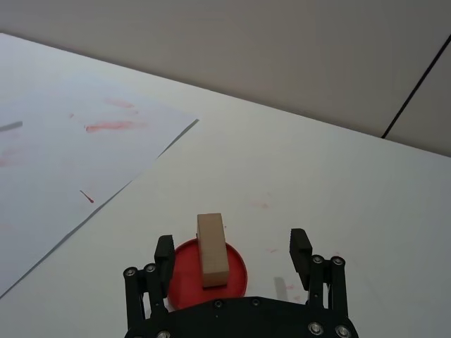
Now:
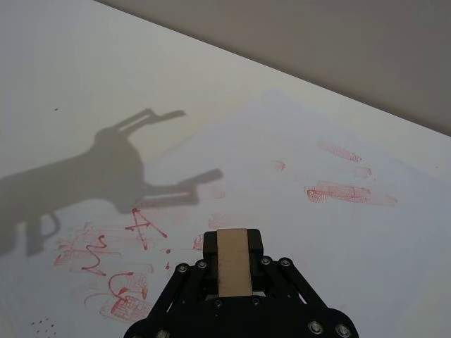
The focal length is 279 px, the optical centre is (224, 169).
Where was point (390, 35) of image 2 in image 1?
[150, 26]
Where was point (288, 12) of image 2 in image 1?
[85, 15]
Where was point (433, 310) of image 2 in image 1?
[164, 177]
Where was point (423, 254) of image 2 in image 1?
[168, 152]
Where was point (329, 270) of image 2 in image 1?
[101, 167]
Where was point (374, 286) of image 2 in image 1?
[130, 171]
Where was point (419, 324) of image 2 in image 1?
[152, 184]
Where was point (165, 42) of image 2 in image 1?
out of view
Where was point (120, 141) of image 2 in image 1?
out of view
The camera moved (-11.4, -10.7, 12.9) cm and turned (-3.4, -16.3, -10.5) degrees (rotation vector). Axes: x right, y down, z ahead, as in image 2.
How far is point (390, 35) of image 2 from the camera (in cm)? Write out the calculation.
Same point in image 1: (150, 26)
Lens distortion: small
With the camera's turn undone = (150, 26) rotated by (3.4, 16.3, 10.5) degrees = (258, 4)
Parallax in x = 258 − 390 = -132 px
Pixels from centre = 258 − 224 = 34 px
Depth = (focal length × move right − pixels from centre × move ahead) / parallax = (279 × (-11.4) − 34 × 12.9) / (-132) = (-3180.6 − 438.6) / (-132) = -3619.2 / (-132) = 27.4 cm
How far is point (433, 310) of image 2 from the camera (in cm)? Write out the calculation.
Same point in image 1: (164, 177)
Lens distortion: small
With the camera's turn undone = (164, 177) rotated by (3.4, 16.3, 10.5) degrees = (245, 157)
Parallax in x = 245 − 433 = -188 px
Pixels from centre = 245 − 224 = 21 px
Depth = (focal length × move right − pixels from centre × move ahead) / parallax = (279 × (-11.4) − 21 × 12.9) / (-188) = (-3180.6 − 270.9) / (-188) = -3451.5 / (-188) = 18.4 cm
